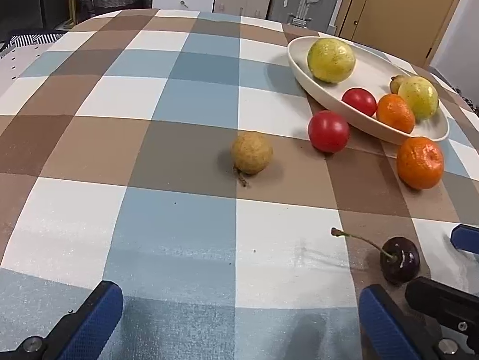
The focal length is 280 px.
If x runs from the photo's left edge rightward, is the dark cherry at (x=400, y=259)'s x minus the red tomato at (x=328, y=131)'s x negative?
Answer: No.
If I want a cropped picture showing the red tomato at (x=328, y=131) without the dark cherry at (x=400, y=259), should I cut from the left or right side?
Answer: Right.
